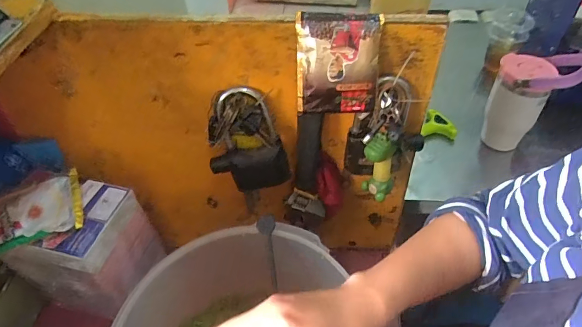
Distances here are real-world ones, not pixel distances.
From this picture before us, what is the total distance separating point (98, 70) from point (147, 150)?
0.424 ft

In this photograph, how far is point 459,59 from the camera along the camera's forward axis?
1.009 m

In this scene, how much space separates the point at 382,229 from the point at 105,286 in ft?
1.342

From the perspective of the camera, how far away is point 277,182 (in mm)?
516

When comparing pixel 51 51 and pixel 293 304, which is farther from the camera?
pixel 51 51

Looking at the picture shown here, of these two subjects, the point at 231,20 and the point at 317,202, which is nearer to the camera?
the point at 231,20

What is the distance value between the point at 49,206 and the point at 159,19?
265mm

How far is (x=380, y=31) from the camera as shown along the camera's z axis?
39.2 centimetres

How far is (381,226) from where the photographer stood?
65.3cm

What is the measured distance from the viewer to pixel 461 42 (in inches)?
39.90

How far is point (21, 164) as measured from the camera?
55.0cm

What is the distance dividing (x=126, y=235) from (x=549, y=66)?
2.349ft

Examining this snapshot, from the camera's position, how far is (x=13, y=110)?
0.508 meters

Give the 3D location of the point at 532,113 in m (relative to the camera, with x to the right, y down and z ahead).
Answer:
(0.424, -0.088, 0.678)

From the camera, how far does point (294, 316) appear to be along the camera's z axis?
10.86 inches

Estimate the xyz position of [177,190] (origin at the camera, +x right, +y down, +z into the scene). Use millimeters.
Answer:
(-168, 40, 607)

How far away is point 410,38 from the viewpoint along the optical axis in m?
0.397

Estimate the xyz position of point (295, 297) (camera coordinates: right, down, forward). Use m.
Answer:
(0.004, 0.097, 0.295)

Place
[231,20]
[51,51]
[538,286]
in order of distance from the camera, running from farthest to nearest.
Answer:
[51,51] > [231,20] > [538,286]

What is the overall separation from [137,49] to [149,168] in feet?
0.641

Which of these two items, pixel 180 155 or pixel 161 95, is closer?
pixel 161 95

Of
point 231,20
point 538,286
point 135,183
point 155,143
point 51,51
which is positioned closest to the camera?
point 538,286

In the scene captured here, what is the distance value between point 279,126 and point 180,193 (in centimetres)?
20.9
